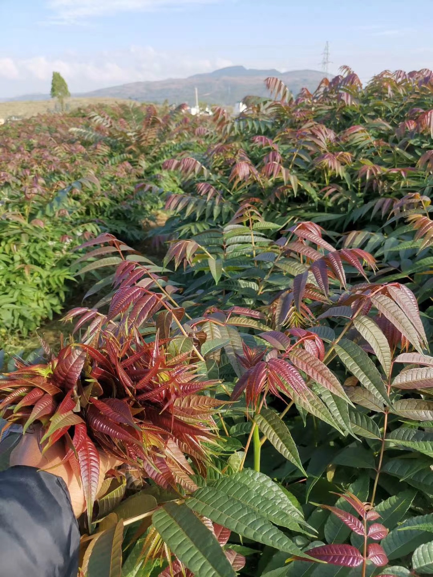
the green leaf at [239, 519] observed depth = 65.0 centimeters
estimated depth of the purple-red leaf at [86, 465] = 63.3 centimeters
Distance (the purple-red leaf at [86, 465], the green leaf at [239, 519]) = 17.3 centimeters
